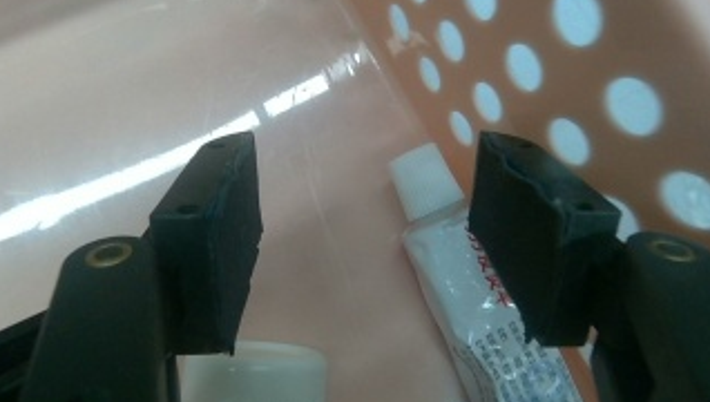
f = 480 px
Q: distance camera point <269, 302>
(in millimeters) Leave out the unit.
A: 124
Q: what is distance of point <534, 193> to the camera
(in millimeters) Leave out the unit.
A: 68
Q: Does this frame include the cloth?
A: no
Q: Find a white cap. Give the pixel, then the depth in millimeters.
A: <427, 182>, 131 millimeters
